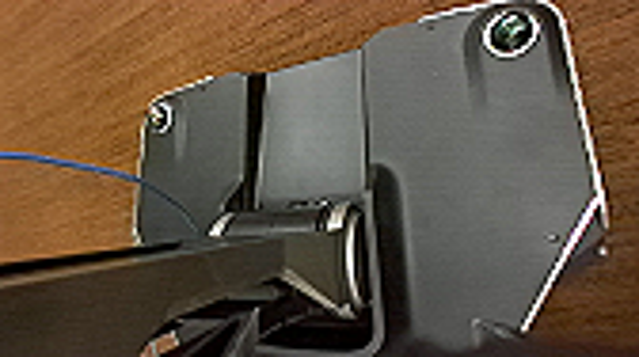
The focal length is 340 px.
> Range to the point at (344, 115) (centimetres)?
The camera sees the point at (344, 115) at a depth of 49.5 cm.
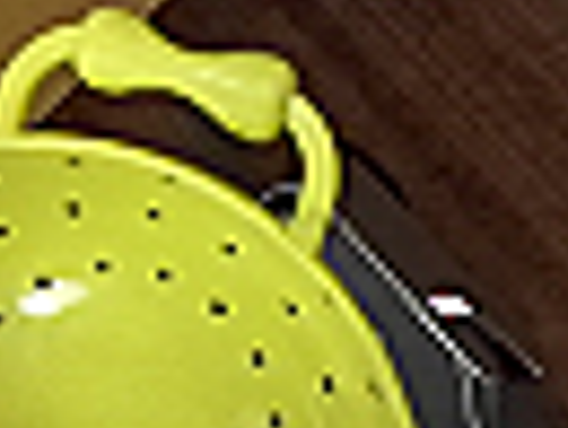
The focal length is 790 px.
> Range to the point at (441, 379) (centimetres)?
The camera sees the point at (441, 379) at a depth of 71.2 cm.
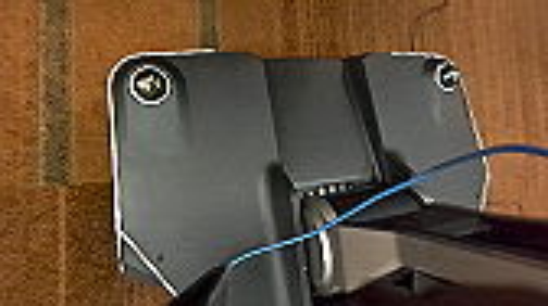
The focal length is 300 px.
> Range to the point at (380, 167) (centimetres)?
The camera sees the point at (380, 167) at a depth of 50.8 cm.
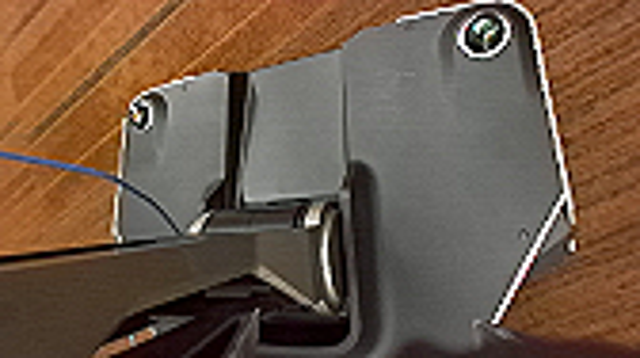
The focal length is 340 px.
> Range to the point at (142, 119) (centimetres)?
The camera sees the point at (142, 119) at a depth of 58.4 cm.
